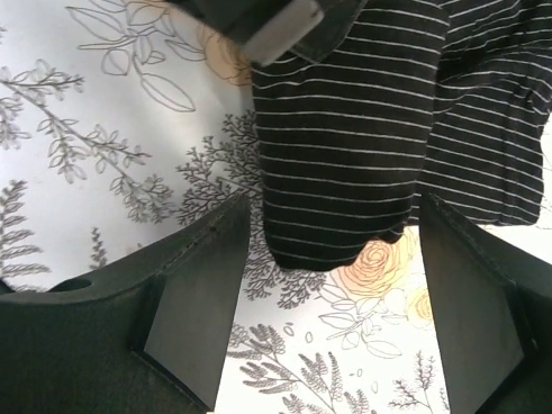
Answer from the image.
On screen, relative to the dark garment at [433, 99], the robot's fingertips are lower.
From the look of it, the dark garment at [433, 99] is 0.149 meters from the camera.
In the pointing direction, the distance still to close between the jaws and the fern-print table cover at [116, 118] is 0.024 meters.
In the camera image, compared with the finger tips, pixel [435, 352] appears lower.
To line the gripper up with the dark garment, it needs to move 0.034 meters right.
